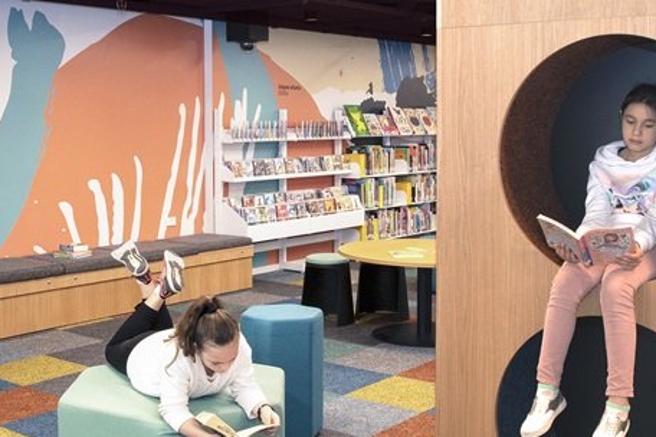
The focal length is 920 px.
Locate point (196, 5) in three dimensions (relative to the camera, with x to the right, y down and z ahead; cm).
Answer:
(-135, -218, 919)

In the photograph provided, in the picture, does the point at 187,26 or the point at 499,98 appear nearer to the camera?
the point at 499,98

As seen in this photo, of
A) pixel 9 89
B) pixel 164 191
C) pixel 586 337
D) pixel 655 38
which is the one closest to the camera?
pixel 655 38

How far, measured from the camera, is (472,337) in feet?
12.1

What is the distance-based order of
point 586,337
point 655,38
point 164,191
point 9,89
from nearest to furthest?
point 655,38
point 586,337
point 9,89
point 164,191

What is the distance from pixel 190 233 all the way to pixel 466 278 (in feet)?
21.5

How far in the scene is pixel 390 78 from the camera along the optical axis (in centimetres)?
1344

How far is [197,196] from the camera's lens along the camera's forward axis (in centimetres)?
998

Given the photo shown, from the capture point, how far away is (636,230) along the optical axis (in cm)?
322

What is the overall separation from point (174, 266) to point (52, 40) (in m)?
4.26

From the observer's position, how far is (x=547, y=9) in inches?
134

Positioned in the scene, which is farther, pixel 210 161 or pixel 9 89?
pixel 210 161

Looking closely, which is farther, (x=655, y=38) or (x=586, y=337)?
(x=586, y=337)

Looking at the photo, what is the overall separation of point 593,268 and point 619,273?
0.10m

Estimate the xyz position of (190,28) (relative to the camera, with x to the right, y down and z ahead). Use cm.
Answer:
(-149, -207, 977)

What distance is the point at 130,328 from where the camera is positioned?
15.7 feet

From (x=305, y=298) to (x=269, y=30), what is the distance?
13.1 ft

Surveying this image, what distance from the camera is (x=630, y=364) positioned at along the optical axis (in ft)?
10.8

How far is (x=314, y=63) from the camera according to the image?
1169 centimetres

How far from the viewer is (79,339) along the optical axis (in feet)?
24.3

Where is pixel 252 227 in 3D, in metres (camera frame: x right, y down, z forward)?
(-0.83, 0.10, 10.01)

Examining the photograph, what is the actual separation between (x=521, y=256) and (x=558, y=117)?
2.44 feet

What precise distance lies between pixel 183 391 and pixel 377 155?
8.74 meters
